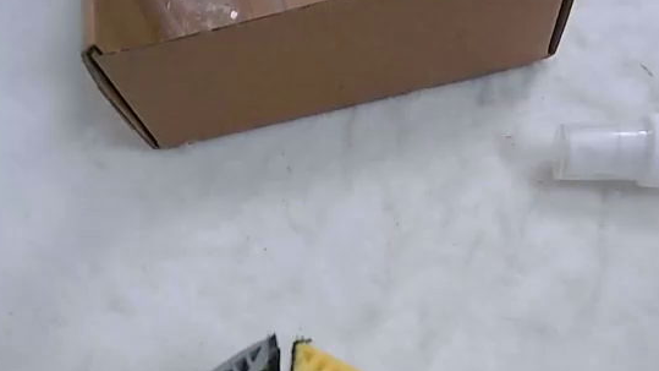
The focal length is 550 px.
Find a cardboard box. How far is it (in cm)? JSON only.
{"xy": [340, 64], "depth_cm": 19.1}
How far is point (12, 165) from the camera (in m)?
0.228
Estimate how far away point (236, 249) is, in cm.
19.6
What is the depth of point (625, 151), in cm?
17.3
